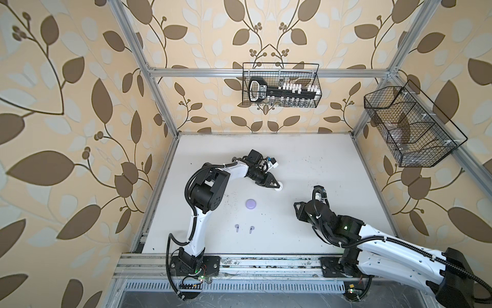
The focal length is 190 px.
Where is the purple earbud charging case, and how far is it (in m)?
(249, 203), 0.917 m
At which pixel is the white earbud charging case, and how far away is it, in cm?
(280, 188), 92.9 cm
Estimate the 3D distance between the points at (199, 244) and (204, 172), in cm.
25.6
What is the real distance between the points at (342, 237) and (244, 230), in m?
0.43
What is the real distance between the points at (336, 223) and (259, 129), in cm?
77.7
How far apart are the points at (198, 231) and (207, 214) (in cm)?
7.8
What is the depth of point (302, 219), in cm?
70.4
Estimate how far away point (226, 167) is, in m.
0.65
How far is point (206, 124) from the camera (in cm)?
120.4
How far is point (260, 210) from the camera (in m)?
0.91
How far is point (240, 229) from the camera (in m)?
0.85
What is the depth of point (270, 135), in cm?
123.6
